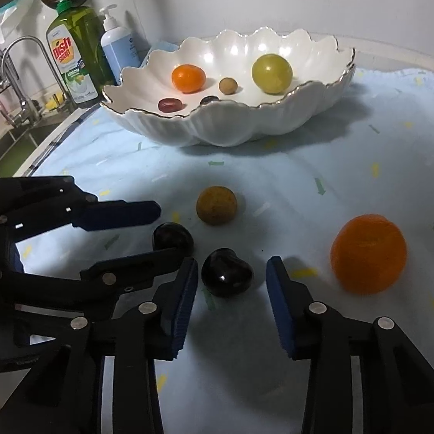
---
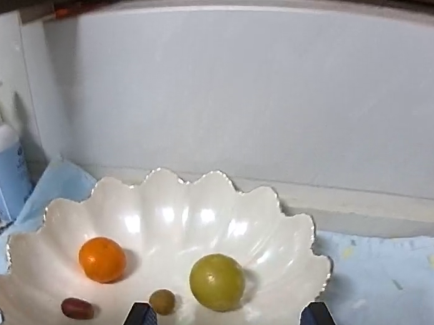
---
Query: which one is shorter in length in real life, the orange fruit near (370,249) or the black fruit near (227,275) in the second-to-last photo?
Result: The black fruit
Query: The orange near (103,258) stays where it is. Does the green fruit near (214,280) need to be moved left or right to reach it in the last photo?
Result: Left
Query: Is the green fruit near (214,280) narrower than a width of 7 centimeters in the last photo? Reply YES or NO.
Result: YES
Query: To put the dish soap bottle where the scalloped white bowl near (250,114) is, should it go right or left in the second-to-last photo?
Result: Right
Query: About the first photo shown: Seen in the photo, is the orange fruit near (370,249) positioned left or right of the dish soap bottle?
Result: Right
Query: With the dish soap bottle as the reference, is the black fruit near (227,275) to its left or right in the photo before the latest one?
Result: Right
